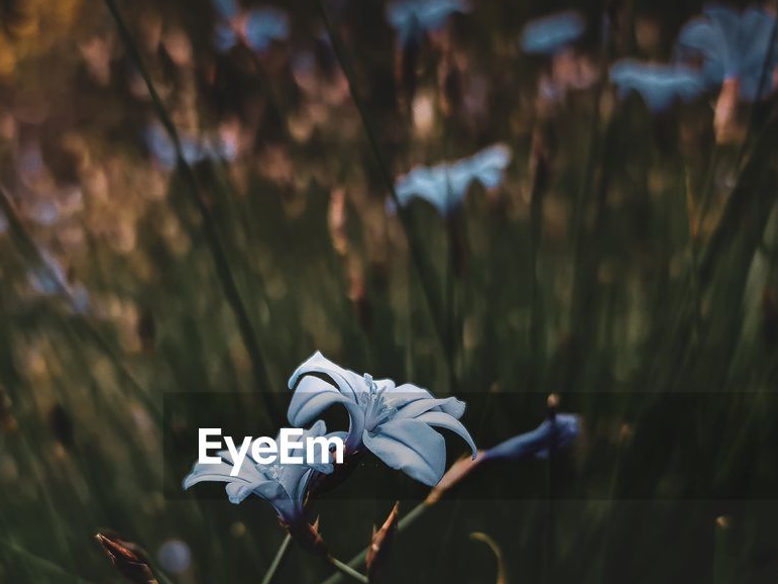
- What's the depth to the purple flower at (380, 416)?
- ~13.3 centimetres.
